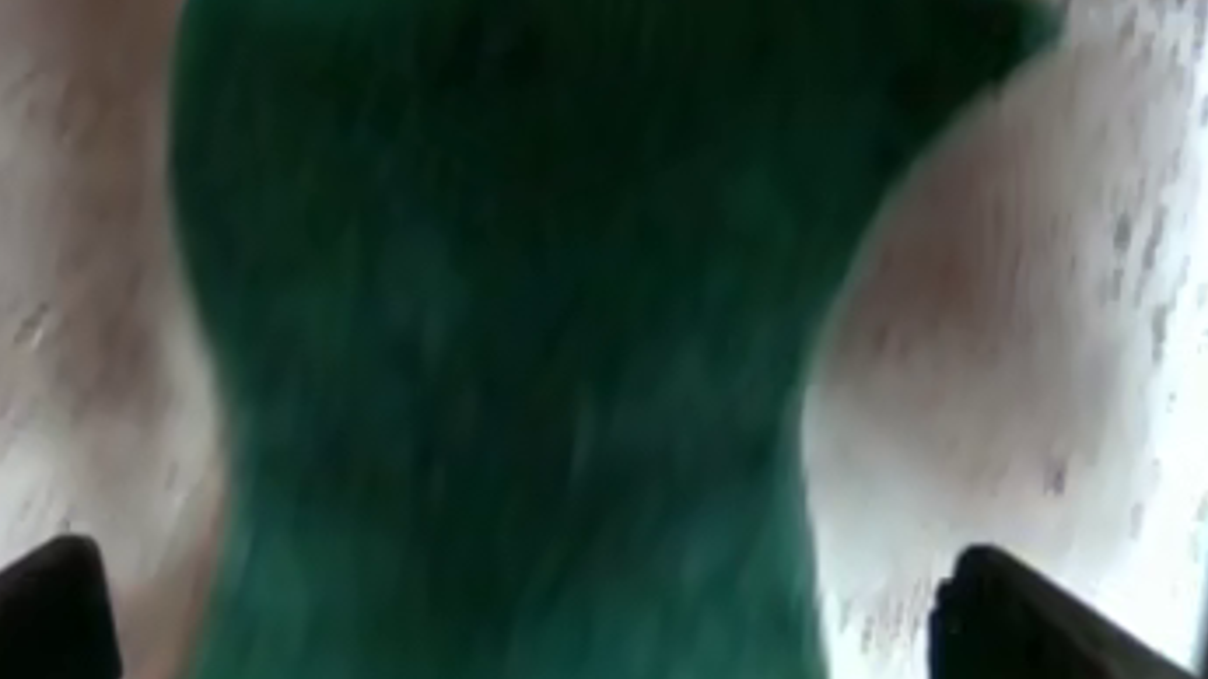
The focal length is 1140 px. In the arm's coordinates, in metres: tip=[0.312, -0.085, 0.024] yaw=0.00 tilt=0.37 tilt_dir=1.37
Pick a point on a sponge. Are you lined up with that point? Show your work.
Sponge: pixel (519, 271)
Spot straight below the gripper: (508, 573)
Gap right in the image ≈ 0.001 m
Gap up in the image ≈ 0.027 m
Image right, in the arm's axes = (cos(yaw), sin(yaw)) = (cos(0.00), sin(0.00)) = (1.000, 0.000)
Image up, in the arm's axes = (-sin(yaw), cos(yaw)) = (0.000, 1.000)
Move = gap right × image right + gap up × image up = 0.001 × (1.000, 0.000) + 0.027 × (0.000, 1.000) = (0.001, 0.027) m
Goal = tip + move = (0.312, -0.085) + (0.001, 0.027) = (0.313, -0.058) m
Length of the move = √(0.001² + 0.027²) = 0.027 m
Lined up (within 0.02 m)? 0.027 ≥ 0.02, so no
